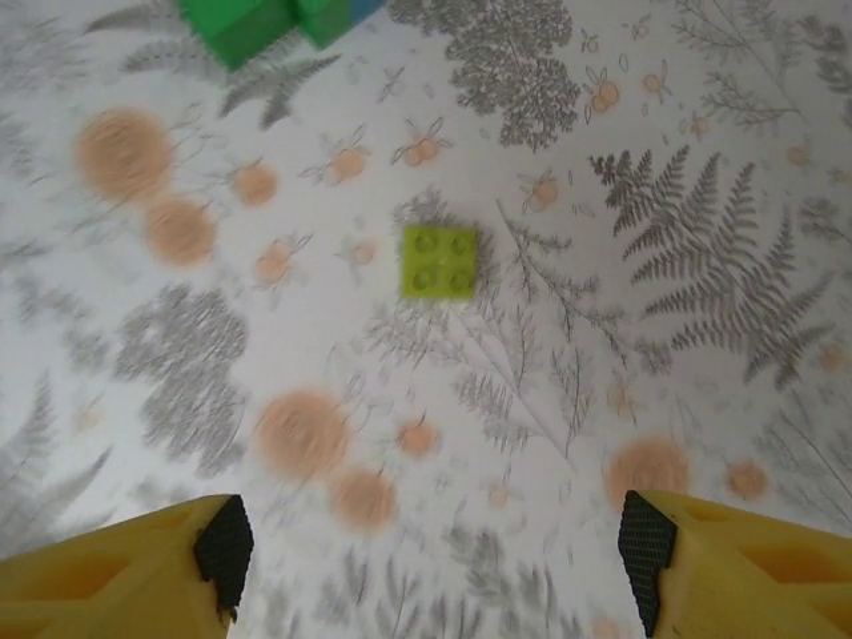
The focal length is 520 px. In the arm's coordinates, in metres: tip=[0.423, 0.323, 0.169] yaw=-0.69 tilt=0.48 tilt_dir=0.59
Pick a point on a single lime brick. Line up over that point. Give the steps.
Single lime brick: at (441, 260)
Going straight down, the gripper lands at: (382, 403)
Offset right in the picture ≈ 0.025 m
Offset up in the picture ≈ 0.064 m
Picture right, in the arm's axes = (cos(yaw), sin(yaw)) = (cos(-0.69), sin(-0.69)) = (0.771, -0.637)
Picture up, in the arm's axes = (-sin(yaw), cos(yaw)) = (0.637, 0.771)
Move = offset right * picture right + offset up * picture up = 0.025 * (0.771, -0.637) + 0.064 * (0.637, 0.771) = (0.060, 0.033) m
New position = tip + move = (0.423, 0.323) + (0.060, 0.033) = (0.483, 0.356) m
Length of the move = sqrt(0.060^2 + 0.033^2) = 0.068 m
Lined up to begin with (within 0.02 m)? 0.068 >= 0.02, so no
